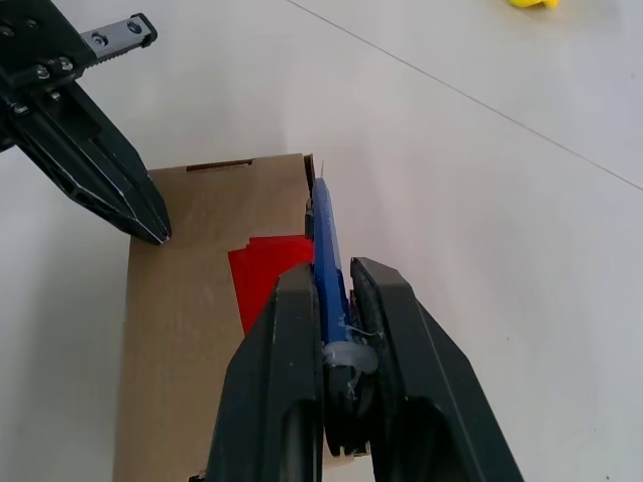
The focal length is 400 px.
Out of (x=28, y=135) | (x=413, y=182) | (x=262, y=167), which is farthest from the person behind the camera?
(x=413, y=182)

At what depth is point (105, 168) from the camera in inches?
5.94

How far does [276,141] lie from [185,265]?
149mm

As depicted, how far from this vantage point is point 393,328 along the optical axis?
0.067m

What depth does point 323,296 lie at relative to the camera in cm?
8.0

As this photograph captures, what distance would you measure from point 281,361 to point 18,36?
15.1 cm

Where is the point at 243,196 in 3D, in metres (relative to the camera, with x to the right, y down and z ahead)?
(-0.036, -0.020, 0.182)

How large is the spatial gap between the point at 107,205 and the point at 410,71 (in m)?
0.261

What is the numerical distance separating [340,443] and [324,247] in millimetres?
45

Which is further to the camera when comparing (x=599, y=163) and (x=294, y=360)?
(x=599, y=163)

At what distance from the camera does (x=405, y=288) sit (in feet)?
0.254

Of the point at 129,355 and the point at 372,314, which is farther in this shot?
the point at 129,355

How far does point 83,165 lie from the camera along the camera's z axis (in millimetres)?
147

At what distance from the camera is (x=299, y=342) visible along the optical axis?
65 millimetres

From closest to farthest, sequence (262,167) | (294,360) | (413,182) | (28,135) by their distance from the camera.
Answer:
(294,360) → (28,135) → (262,167) → (413,182)

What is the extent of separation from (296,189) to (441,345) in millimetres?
127

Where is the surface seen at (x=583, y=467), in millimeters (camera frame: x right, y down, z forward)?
(128, 111, 195)

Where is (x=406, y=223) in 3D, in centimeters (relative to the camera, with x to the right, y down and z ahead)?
(5.4, -1.1, 25.5)

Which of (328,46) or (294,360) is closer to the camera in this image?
(294,360)

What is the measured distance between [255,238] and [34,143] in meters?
0.088

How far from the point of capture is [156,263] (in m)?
0.166

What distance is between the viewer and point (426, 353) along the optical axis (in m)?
0.064

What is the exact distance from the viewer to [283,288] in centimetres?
7.9
